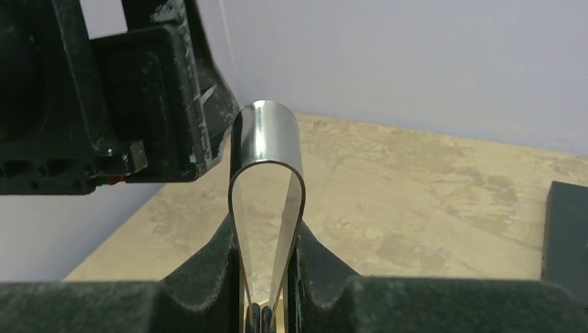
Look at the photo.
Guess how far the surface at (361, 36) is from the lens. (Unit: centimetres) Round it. Approximately 57 cm.
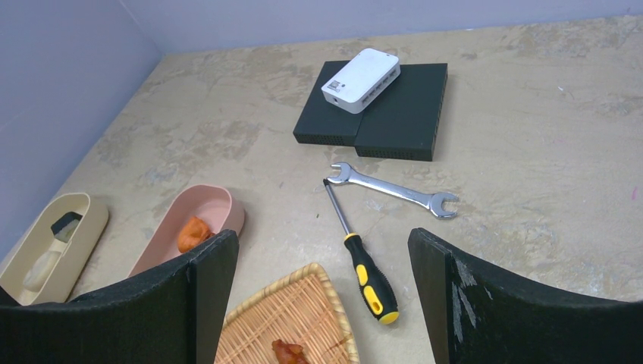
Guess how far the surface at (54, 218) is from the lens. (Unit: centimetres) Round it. Approximately 53 cm.
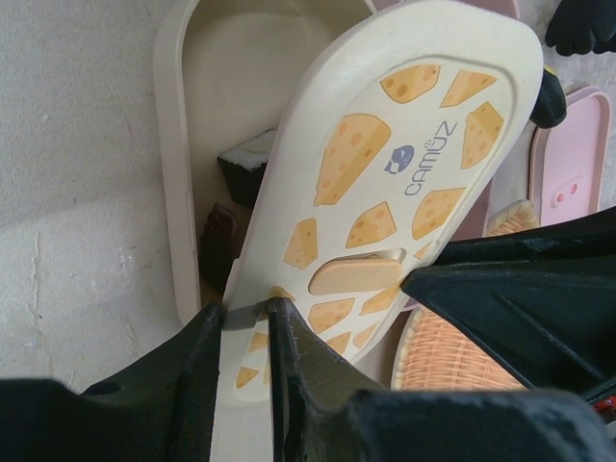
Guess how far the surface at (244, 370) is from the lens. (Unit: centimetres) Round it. Approximately 17 cm.
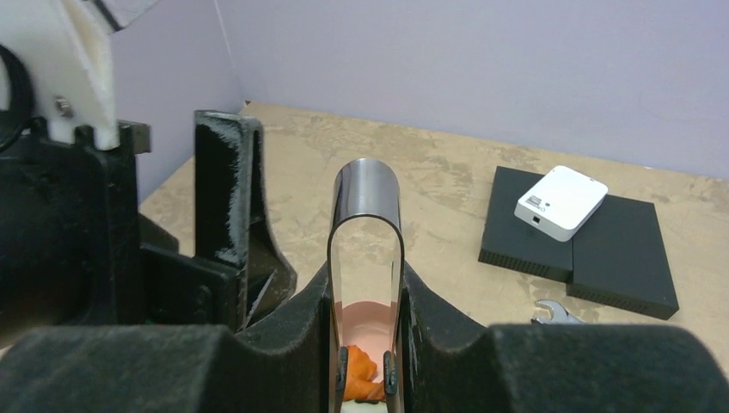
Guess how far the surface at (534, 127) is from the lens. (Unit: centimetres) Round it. Approximately 58 cm.
